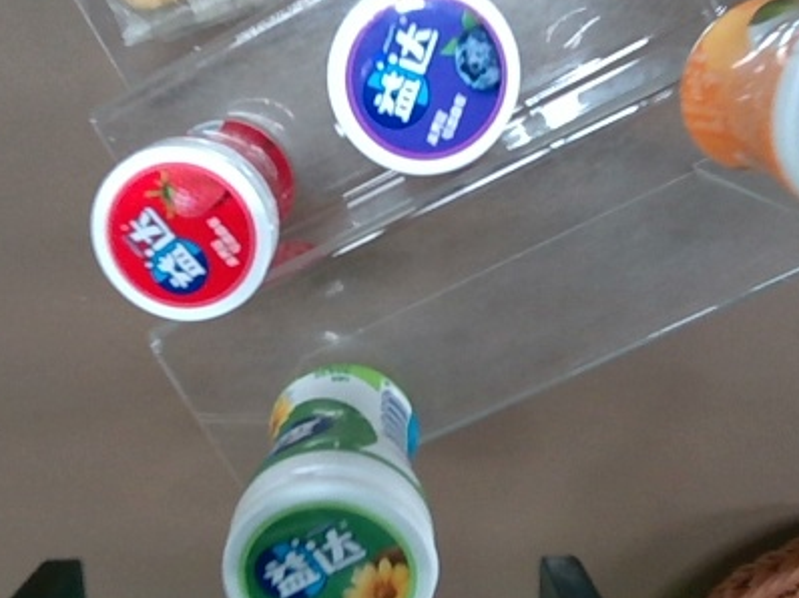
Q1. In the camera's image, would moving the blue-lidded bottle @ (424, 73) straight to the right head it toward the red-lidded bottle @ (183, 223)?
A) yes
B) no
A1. B) no

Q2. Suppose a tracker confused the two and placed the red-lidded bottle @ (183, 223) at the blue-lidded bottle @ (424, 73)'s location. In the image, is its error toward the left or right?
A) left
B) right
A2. B) right

